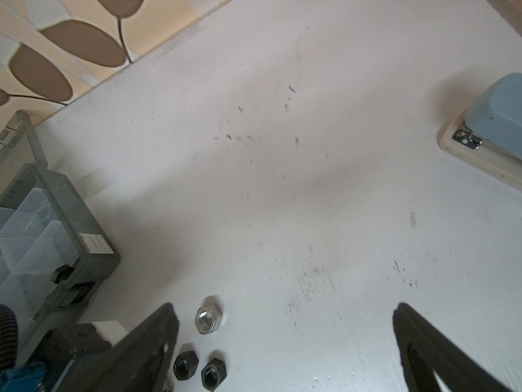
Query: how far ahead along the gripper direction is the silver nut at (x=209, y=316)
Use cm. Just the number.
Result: 9.3
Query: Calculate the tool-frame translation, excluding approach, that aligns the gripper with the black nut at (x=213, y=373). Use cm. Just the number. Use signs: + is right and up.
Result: (-7.2, -16.4)
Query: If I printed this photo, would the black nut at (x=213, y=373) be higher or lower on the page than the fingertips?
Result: lower
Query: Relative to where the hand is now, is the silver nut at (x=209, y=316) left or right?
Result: left
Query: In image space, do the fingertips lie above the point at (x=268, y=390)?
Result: yes
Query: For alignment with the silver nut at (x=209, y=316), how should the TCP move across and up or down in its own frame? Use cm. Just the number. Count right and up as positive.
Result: (-8.1, -13.0)
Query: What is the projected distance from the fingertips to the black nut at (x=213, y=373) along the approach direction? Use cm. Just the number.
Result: 5.9
